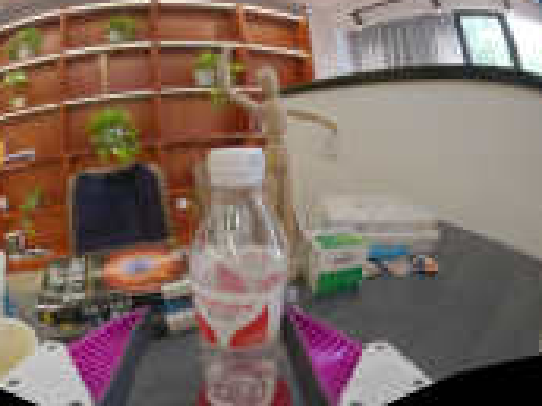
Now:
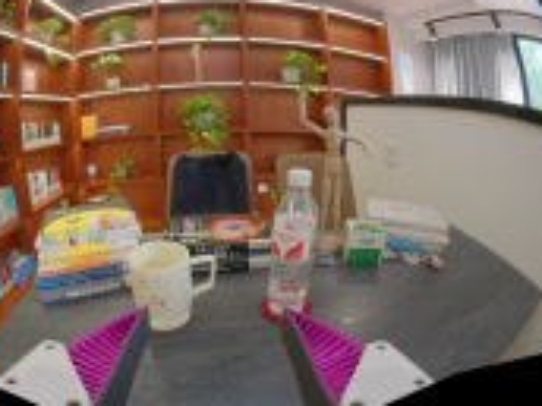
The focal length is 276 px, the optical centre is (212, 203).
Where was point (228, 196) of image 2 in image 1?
[139, 218]
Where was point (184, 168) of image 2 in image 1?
[84, 189]
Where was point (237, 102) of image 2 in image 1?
[148, 112]
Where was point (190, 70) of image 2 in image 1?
[97, 82]
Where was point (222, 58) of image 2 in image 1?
[130, 66]
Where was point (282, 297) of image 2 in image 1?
[234, 398]
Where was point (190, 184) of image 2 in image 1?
[93, 207]
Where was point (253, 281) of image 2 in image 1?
[179, 354]
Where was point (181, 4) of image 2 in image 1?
[89, 12]
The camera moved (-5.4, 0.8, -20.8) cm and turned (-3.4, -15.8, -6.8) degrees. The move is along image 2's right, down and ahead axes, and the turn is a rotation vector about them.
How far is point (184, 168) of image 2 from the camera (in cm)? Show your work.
Same point in image 1: (84, 189)
Lens distortion: too large to triangulate
Estimated depth ≈ 117.5 cm
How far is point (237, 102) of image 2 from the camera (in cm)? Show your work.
Same point in image 1: (148, 112)
Lens distortion: too large to triangulate
Estimated depth ≈ 241.2 cm
